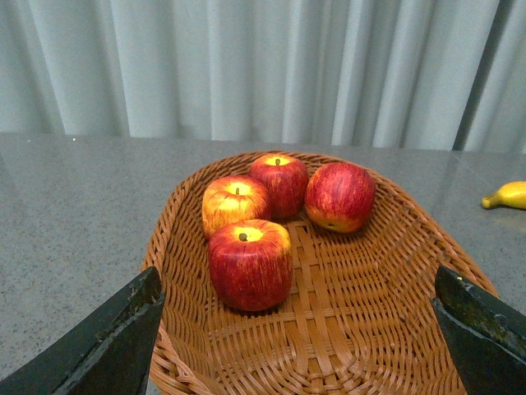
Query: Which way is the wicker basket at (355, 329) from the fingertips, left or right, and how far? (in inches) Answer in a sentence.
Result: Taken left-right from the claw, the wicker basket at (355, 329) is located 2.5 inches right.
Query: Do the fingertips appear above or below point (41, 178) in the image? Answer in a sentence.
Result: The fingertips appear below point (41, 178) in the image.
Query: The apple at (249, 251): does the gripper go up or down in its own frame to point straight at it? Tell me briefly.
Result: Shift down.
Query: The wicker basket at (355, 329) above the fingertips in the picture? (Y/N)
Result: N.
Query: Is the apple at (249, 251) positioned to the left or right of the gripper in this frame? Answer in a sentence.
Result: From the hand's current position, the apple at (249, 251) is to the left.
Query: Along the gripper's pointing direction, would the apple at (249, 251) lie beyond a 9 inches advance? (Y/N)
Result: N.
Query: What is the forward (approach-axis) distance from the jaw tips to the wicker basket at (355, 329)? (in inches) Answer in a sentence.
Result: In the pointing direction, the distance still to close between the jaws and the wicker basket at (355, 329) is 3.6 inches.
